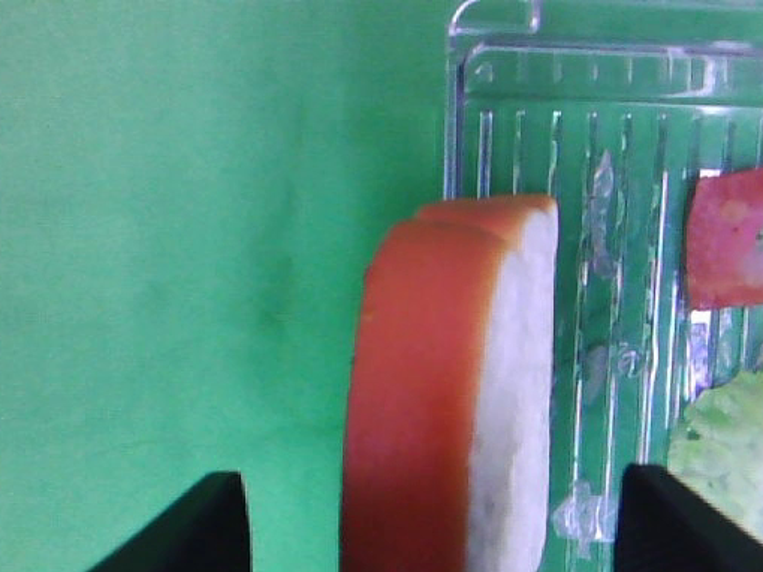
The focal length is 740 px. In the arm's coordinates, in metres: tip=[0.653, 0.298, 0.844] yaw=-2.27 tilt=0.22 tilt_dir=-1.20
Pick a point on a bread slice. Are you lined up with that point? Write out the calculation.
Bread slice: pixel (446, 448)
Going straight down, the gripper lands at: (428, 520)
Error right in the image ~ 0.000 m
Error up in the image ~ 0.017 m
Image right, in the arm's axes = (cos(yaw), sin(yaw)) = (cos(-2.27), sin(-2.27)) = (-0.644, -0.765)
Image up, in the arm's axes = (-sin(yaw), cos(yaw)) = (0.765, -0.644)
Move = error right * image right + error up * image up = 0.000 * (-0.644, -0.765) + 0.017 * (0.765, -0.644) = (0.013, -0.011) m
Goal = tip + move = (0.653, 0.298) + (0.013, -0.011) = (0.666, 0.287) m
Length of the move = sqrt(0.013**2 + (-0.011)**2) = 0.017 m
Lined up (within 0.02 m)? 0.017 < 0.02, so yes
